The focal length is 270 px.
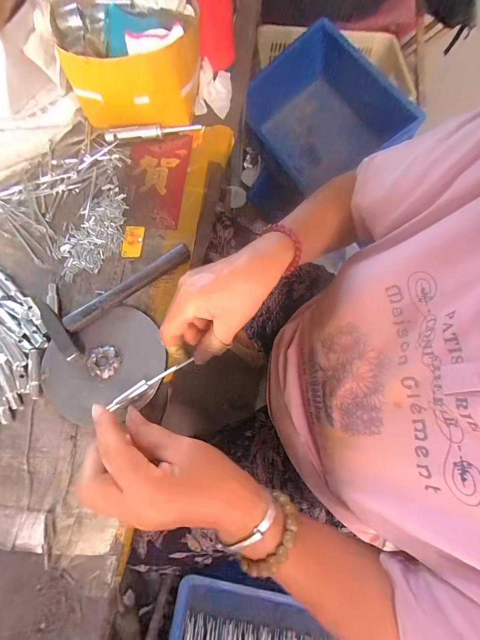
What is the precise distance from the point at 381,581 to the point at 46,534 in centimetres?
31.6

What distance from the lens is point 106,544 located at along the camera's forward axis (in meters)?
0.244

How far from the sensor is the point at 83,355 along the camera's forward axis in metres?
0.287

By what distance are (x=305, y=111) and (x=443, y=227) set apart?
35.09 inches

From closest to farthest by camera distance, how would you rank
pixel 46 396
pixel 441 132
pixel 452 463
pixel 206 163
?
pixel 452 463
pixel 441 132
pixel 46 396
pixel 206 163

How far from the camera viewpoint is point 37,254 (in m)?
0.338

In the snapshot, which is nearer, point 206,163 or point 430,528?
point 430,528

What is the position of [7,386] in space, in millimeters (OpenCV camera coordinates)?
(-240, 68, 277)

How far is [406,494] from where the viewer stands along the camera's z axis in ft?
0.713

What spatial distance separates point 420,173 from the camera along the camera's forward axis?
24.7cm

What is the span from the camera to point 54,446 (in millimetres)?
270

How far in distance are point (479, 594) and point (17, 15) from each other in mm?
755

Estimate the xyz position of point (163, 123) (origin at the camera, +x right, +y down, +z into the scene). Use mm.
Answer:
(-112, -289, 393)

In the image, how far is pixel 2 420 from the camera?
27.2 cm

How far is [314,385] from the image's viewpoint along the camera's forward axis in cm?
32.6

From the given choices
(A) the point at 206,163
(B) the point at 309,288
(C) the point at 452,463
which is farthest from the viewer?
(B) the point at 309,288

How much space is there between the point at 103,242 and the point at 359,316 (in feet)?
1.036

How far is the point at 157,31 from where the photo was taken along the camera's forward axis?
0.331 meters

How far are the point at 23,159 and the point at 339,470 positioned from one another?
57.9 cm

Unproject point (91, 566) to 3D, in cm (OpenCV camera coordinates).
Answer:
(-13.3, 22.1, 24.0)

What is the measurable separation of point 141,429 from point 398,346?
24.3 centimetres

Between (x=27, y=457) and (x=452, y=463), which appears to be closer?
(x=452, y=463)

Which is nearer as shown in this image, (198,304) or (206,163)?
(198,304)
